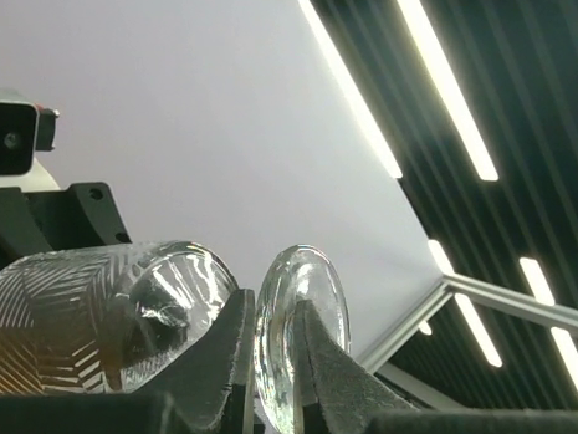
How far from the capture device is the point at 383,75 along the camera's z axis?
2.85 m

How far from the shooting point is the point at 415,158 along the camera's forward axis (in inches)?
118.55

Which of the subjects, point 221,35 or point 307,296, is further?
point 221,35

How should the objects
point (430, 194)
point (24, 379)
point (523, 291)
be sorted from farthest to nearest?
point (430, 194), point (523, 291), point (24, 379)

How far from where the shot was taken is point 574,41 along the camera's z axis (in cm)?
190.2

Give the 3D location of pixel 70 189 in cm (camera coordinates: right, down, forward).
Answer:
(-11.4, -1.4, 27.7)

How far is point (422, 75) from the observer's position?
2.61m

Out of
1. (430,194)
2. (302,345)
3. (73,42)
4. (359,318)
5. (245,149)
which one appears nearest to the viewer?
(302,345)

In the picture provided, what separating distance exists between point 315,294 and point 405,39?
2.62 meters

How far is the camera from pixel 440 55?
239.6 cm

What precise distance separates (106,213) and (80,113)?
21.33 inches

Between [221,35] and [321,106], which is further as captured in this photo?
[321,106]

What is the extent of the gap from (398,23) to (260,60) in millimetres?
1899

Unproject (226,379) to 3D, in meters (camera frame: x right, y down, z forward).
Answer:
(-0.010, 0.026, 0.084)

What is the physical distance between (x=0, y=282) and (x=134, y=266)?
6.5cm

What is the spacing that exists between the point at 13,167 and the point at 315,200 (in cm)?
68.7

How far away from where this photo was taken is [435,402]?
4.78 metres

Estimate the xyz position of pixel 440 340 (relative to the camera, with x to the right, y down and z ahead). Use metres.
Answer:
(1.240, 1.013, 4.396)

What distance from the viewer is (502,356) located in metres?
3.72

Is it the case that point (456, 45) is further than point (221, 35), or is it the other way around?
point (456, 45)

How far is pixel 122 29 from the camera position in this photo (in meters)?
0.77

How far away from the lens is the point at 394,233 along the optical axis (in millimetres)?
1030

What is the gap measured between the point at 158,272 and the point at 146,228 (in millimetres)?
662
